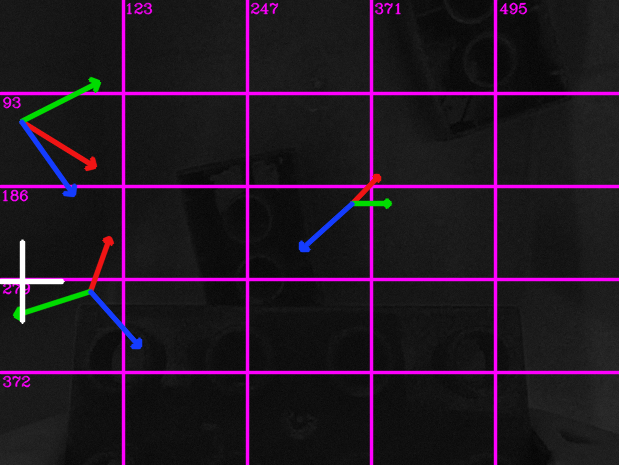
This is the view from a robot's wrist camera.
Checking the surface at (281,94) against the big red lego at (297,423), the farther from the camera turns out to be the surface at (281,94).
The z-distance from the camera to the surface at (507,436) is 0.079 metres.
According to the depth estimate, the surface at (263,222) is 0.157 metres from the camera.
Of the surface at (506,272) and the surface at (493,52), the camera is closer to the surface at (493,52).
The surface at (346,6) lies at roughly 0.165 metres from the camera.
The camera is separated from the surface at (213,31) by 0.167 metres.
